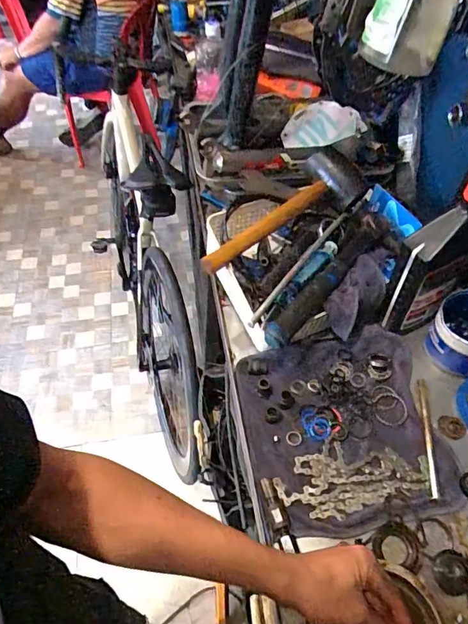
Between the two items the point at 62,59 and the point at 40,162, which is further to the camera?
the point at 40,162

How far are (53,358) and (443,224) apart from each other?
1492 mm

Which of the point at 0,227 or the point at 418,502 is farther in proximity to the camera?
the point at 0,227

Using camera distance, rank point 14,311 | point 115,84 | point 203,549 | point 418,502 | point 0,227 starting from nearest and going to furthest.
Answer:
1. point 203,549
2. point 418,502
3. point 115,84
4. point 14,311
5. point 0,227

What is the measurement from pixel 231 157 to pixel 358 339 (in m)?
0.385

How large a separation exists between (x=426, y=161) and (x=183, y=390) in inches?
34.29

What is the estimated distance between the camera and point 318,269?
2.210 ft

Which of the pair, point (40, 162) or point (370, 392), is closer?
point (370, 392)

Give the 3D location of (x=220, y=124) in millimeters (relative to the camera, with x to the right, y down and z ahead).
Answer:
(-26, -372, 878)

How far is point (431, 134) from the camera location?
0.842 meters

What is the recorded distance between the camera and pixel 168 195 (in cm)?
102.7

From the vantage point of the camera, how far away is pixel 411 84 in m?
0.786

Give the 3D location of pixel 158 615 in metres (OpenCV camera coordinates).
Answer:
(-0.204, 0.816, 1.173)

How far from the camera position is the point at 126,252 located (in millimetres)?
1481

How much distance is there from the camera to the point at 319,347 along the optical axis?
2.320 ft

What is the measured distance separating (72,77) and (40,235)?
2.256ft

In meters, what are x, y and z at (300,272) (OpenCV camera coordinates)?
(0.100, -0.060, 0.660)

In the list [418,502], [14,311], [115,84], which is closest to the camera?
[418,502]

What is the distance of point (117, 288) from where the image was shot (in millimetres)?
1885

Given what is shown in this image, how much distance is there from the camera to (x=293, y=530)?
0.540 metres

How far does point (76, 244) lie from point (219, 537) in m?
1.823

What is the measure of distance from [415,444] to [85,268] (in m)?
1.663

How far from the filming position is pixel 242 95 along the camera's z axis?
0.813 metres
